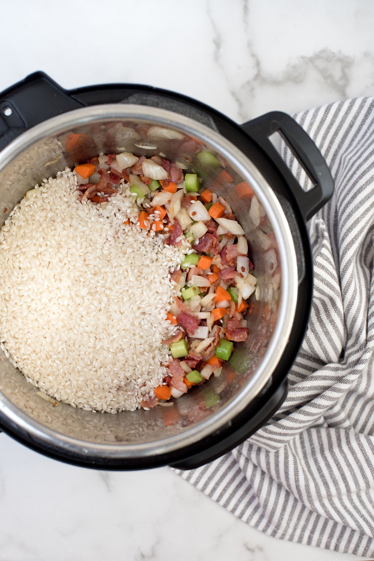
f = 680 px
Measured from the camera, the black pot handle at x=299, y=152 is 0.465 metres away.
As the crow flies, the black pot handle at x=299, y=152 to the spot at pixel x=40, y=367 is 0.250 metres.
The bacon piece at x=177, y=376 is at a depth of 0.541 metres.
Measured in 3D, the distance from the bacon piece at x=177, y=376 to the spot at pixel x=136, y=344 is 0.042 metres.
